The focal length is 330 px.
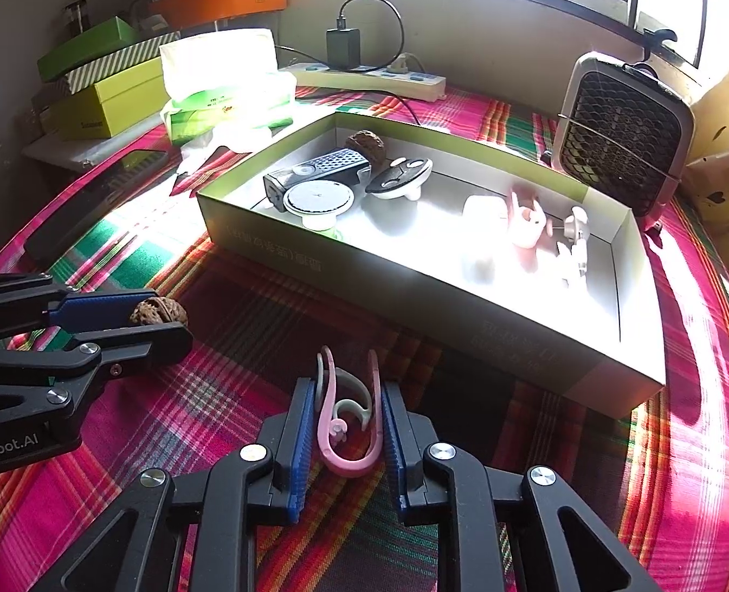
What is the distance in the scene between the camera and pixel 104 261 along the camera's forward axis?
0.580ft

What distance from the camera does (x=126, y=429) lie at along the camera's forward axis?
0.357ft

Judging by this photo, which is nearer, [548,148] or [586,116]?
[586,116]

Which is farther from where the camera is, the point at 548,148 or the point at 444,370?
the point at 548,148

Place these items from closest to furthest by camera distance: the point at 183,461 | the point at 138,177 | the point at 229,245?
1. the point at 183,461
2. the point at 229,245
3. the point at 138,177

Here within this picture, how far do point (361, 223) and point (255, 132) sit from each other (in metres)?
0.16

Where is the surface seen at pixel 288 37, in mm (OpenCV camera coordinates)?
(-150, -554, 539)

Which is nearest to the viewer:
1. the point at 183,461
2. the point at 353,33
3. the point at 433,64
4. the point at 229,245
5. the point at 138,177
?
the point at 183,461

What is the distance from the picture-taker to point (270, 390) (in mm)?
128

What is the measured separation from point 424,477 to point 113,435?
13.0cm

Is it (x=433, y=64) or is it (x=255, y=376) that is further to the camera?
(x=433, y=64)

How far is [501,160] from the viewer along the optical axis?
0.680 ft

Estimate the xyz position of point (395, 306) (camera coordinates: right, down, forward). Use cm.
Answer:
(1.3, 0.5, 14.0)

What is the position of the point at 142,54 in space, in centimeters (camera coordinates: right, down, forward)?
(-34.2, -39.2, 33.6)

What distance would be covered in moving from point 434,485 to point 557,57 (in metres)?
0.61

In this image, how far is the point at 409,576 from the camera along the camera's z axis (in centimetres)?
8.3

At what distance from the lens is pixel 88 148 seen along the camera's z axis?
13.36 inches

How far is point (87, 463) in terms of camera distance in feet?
0.31

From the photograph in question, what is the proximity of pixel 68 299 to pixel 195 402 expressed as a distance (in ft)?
0.25

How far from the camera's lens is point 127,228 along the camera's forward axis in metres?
0.20

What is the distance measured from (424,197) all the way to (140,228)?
20.2 cm

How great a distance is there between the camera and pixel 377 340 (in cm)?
14.5

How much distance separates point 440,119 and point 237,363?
0.33m
